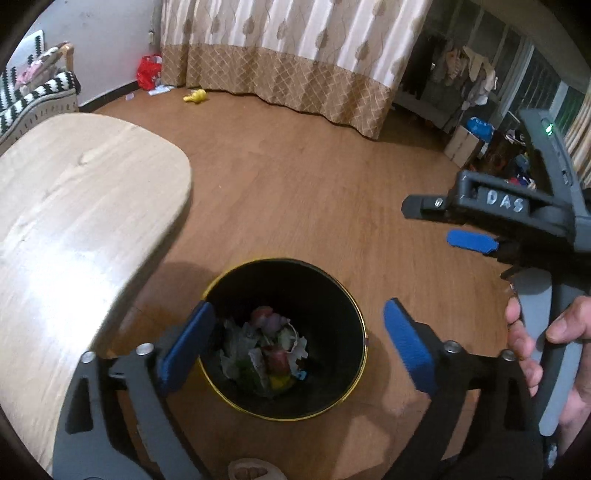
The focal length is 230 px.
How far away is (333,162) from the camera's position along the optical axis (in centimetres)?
106.7

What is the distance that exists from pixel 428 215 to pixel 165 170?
199 millimetres

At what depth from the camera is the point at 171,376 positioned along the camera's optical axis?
0.063 m

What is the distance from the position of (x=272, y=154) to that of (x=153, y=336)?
2.838 feet

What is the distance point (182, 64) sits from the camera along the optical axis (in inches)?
50.57

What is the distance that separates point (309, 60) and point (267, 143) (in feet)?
2.368

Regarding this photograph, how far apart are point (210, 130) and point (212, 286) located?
1.036 metres

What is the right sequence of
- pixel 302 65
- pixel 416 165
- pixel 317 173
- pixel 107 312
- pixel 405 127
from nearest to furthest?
pixel 107 312 < pixel 317 173 < pixel 302 65 < pixel 416 165 < pixel 405 127

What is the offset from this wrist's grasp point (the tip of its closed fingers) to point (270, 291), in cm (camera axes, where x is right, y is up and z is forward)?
(-4.9, -6.3, 28.6)

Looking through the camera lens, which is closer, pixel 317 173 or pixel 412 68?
pixel 317 173

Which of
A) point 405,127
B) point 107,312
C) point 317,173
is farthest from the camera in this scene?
point 405,127

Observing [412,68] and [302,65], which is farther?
[412,68]

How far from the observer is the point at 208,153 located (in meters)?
0.902

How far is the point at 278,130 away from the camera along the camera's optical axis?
1165 mm

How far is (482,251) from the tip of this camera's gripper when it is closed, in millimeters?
189

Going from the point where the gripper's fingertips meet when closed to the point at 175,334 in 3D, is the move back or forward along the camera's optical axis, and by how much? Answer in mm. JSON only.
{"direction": "back", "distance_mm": 53}

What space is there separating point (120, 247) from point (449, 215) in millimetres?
204

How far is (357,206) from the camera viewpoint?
89.2 cm

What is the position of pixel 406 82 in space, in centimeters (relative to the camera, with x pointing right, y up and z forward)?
(103.3, 146.3, 156.3)

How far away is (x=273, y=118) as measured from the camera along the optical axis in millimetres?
1268

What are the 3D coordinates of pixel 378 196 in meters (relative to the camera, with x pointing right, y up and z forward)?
(0.377, 0.197, 0.980)

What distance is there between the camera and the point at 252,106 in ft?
4.416

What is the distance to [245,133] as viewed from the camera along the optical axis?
1072mm

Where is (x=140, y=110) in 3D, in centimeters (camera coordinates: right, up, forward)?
(-106.8, 88.1, 109.8)

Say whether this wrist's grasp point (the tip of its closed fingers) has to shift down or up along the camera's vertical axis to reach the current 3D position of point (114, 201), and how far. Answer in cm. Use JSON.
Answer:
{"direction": "up", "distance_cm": 6.1}

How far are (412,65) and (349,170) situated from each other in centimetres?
144.7

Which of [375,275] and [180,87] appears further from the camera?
[180,87]
